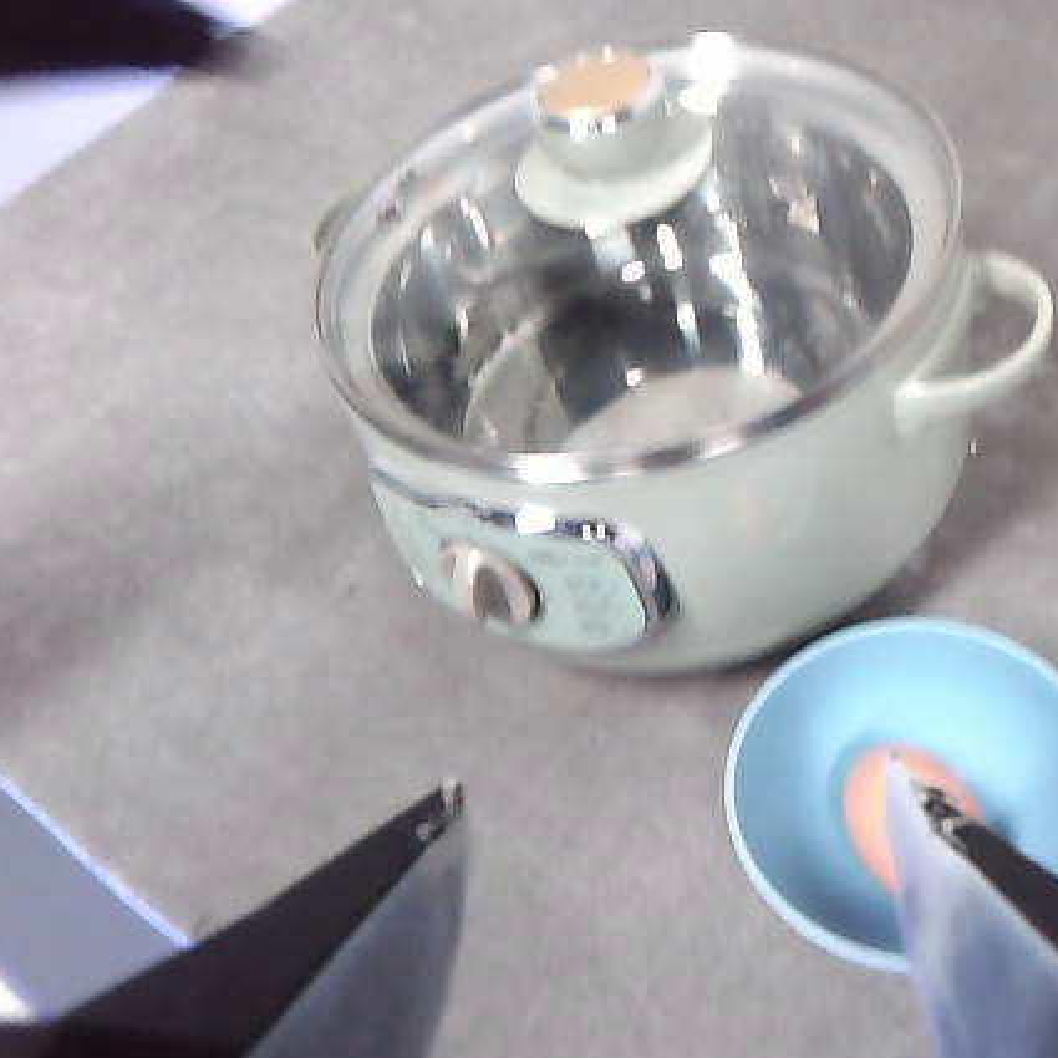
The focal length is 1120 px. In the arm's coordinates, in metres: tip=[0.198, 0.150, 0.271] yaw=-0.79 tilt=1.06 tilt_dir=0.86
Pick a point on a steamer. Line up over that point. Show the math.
Steamer: pixel (693, 536)
Going straight down, the gripper lands: below the image
Error right in the image ≈ -0.019 m
Error up in the image ≈ 0.180 m
Image right, in the arm's axes = (cos(yaw), sin(yaw)) = (cos(-0.79), sin(-0.79)) = (0.704, -0.710)
Image up, in the arm's axes = (-sin(yaw), cos(yaw)) = (0.710, 0.704)
Move = error right × image right + error up × image up = -0.019 × (0.704, -0.710) + 0.180 × (0.710, 0.704) = (0.114, 0.140) m
Target = tip + move = (0.198, 0.150) + (0.114, 0.140) = (0.312, 0.290) m
Length of the move = √(0.114² + 0.140²) = 0.181 m
Already lined up (within 0.02 m)? 0.181 ≥ 0.02, so no
